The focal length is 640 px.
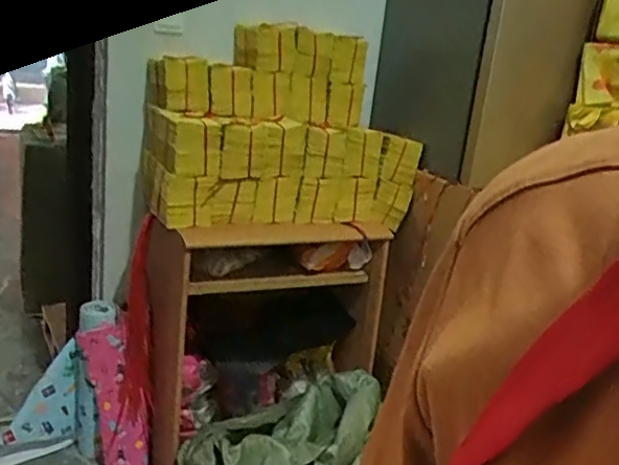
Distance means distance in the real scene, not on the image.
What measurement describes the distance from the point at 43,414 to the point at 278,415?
73.2 centimetres

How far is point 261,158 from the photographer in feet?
5.768

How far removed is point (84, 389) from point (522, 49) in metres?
1.616

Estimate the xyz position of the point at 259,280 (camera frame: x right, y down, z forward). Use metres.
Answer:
(-0.138, 0.132, 1.768)

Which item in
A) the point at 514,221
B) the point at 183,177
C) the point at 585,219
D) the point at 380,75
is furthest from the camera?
the point at 380,75

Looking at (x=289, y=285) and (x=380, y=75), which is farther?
(x=380, y=75)

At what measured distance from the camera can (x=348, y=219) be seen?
1.894 m

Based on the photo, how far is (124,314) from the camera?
1958mm

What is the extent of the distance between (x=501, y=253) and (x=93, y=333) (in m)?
1.812

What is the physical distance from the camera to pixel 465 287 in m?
0.237

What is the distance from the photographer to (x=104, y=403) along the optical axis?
2001mm

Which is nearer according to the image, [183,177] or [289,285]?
[183,177]

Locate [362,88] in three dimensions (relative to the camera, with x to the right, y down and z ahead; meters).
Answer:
(0.178, -0.486, 2.155)

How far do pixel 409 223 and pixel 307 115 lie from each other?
45.9 cm

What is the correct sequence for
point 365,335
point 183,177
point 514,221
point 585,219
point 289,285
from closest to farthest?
point 585,219 < point 514,221 < point 183,177 < point 289,285 < point 365,335

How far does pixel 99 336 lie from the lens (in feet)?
6.160

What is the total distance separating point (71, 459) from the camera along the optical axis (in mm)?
2108

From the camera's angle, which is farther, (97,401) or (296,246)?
(97,401)

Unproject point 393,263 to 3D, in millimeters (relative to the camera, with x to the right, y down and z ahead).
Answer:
(256, 94, 1941)

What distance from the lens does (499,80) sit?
1726 mm

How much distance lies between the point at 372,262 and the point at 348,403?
0.424 metres

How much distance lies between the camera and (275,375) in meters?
2.090

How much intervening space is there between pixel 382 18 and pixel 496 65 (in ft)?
2.341
